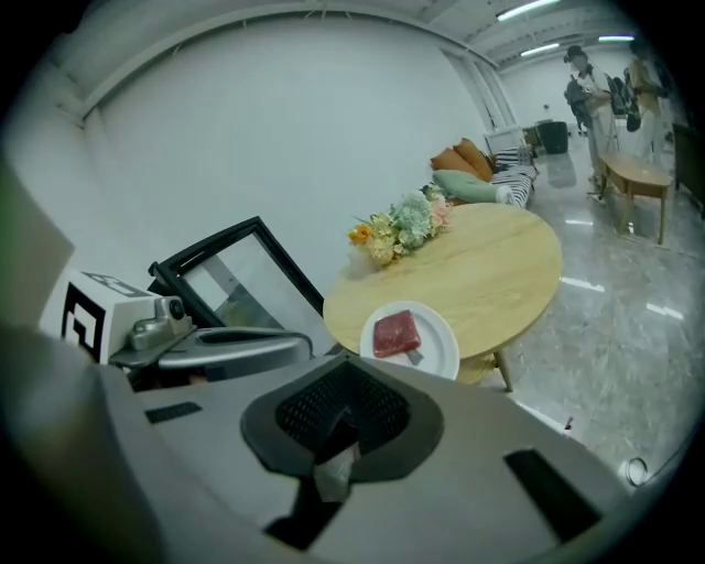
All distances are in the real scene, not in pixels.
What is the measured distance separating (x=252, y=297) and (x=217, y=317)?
0.437ft

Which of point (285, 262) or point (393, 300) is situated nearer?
point (393, 300)

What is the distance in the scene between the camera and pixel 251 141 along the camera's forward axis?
2.261ft

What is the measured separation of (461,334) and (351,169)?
3.686 feet

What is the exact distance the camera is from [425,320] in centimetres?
21.9

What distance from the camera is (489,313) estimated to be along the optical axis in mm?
180

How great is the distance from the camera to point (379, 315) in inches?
10.92

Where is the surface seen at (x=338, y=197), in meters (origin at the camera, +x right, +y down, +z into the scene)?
(-0.076, -0.508, 0.985)

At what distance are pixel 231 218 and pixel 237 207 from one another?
0.066 m

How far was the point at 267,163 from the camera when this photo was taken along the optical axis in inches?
29.95

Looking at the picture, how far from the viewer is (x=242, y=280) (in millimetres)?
433

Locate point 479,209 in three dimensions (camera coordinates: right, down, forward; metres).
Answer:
(0.386, -0.206, 0.405)

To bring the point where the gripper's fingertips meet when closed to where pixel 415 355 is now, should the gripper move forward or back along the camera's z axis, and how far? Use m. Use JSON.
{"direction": "forward", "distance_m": 0.086}

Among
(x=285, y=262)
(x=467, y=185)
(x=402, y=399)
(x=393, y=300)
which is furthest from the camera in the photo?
(x=467, y=185)

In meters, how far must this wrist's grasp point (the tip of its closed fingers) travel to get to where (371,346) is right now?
0.144

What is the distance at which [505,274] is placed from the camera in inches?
8.14

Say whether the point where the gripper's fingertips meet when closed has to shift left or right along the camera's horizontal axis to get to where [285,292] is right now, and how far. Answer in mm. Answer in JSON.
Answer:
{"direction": "left", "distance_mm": 223}

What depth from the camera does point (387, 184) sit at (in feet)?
3.641

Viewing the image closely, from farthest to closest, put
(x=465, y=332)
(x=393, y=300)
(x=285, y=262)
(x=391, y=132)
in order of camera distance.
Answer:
(x=391, y=132)
(x=285, y=262)
(x=393, y=300)
(x=465, y=332)

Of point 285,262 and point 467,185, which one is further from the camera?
point 467,185

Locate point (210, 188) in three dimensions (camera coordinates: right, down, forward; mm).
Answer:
(-741, -476, 664)

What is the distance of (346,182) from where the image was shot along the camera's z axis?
983 mm

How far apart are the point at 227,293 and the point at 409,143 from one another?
157.7 centimetres

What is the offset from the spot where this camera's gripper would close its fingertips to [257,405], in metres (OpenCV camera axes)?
(-0.026, -0.008, -0.061)

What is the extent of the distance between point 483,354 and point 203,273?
0.553 metres

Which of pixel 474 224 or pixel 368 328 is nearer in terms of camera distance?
pixel 368 328

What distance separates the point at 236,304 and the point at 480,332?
1.678 ft
